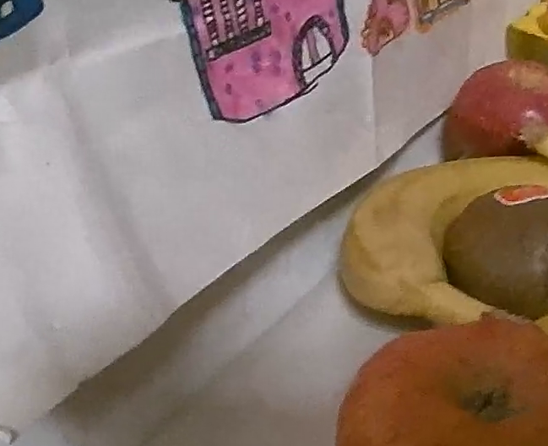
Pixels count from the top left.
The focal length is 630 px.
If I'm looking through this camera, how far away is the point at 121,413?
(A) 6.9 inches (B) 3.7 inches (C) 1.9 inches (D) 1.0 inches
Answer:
A
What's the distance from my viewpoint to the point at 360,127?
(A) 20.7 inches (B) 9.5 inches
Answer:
B
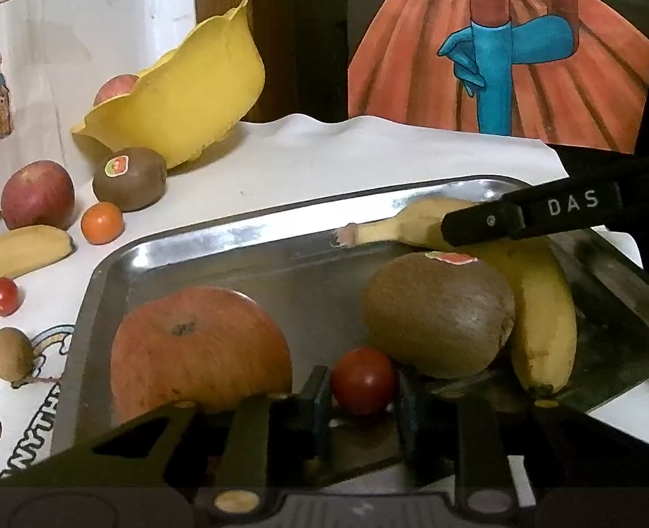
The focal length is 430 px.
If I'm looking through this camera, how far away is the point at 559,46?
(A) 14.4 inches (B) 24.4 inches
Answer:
B
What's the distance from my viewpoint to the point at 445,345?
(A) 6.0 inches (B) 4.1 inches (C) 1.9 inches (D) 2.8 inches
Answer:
A
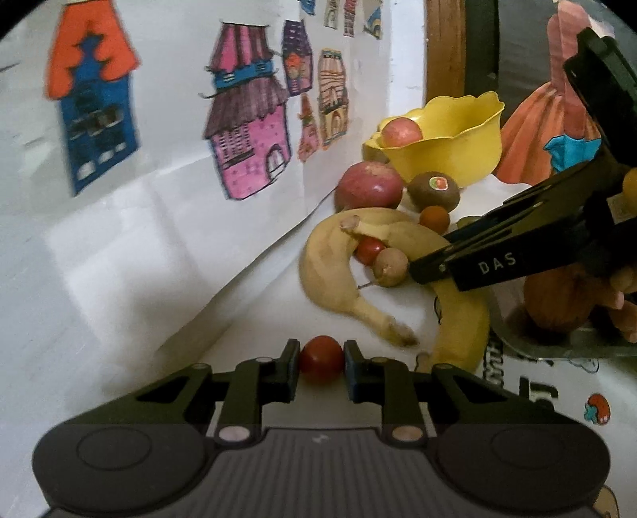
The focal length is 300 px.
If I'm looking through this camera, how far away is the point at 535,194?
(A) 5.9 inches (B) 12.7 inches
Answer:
A
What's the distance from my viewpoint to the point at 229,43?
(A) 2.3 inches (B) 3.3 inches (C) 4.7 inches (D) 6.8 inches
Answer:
C
